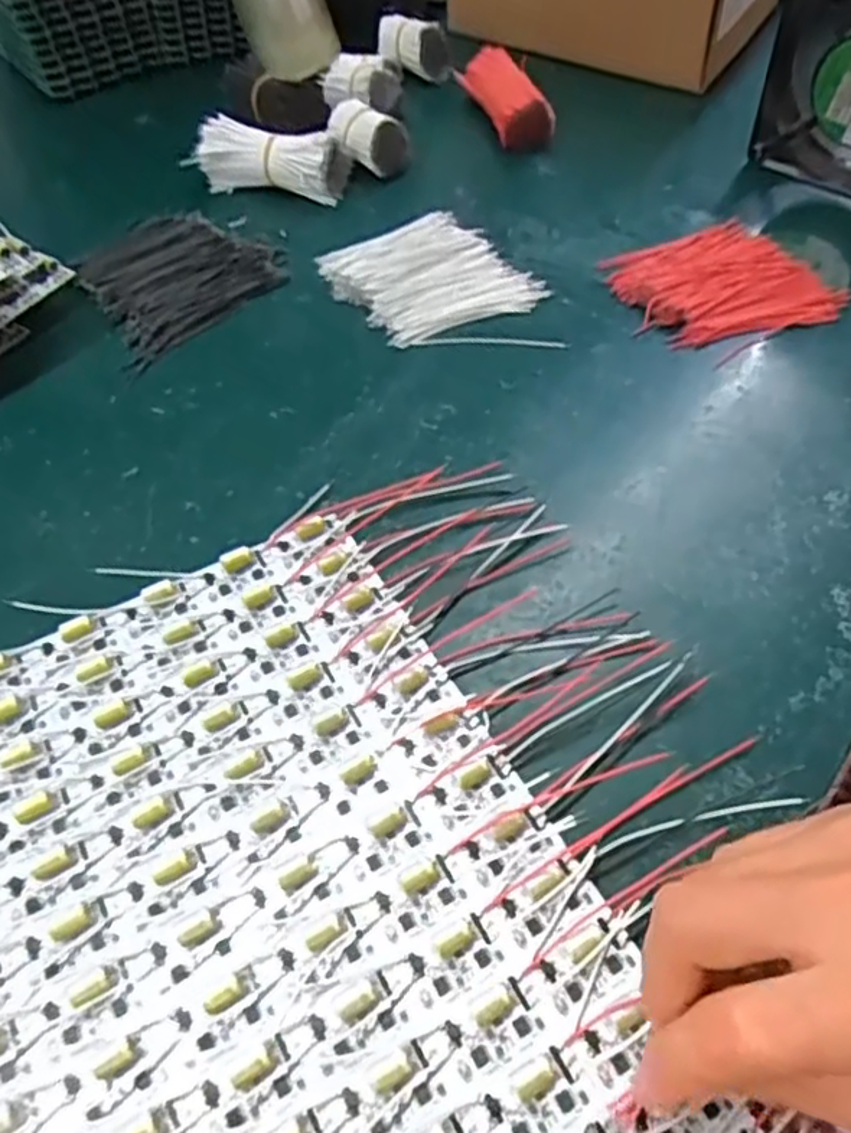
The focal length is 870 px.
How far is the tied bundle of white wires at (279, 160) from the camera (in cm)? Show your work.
Opposite edges: (192, 151), (348, 177)
True size ≈ 10.0 cm
Apparent size = √((348 − 192)² + (177 − 151)²) = 158 px
Distance from the camera = focal length × true size / apparent size = 870 × 10.0 / 158 = 55.1 cm
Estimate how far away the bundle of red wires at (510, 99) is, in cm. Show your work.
Opposite edges: (476, 53), (542, 148)
True size ≈ 7.9 cm
Apparent size = √((542 − 476)² + (148 − 53)²) = 116 px
Distance from the camera = focal length × true size / apparent size = 870 × 7.9 / 116 = 59.2 cm
